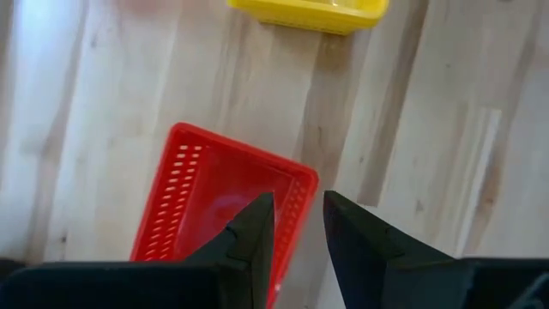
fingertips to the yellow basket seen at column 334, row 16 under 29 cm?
yes

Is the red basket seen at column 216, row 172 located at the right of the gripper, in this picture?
no

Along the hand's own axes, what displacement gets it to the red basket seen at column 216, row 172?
left: 6.7 cm, then down: 4.7 cm, then forward: 14.3 cm

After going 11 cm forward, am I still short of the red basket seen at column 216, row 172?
yes

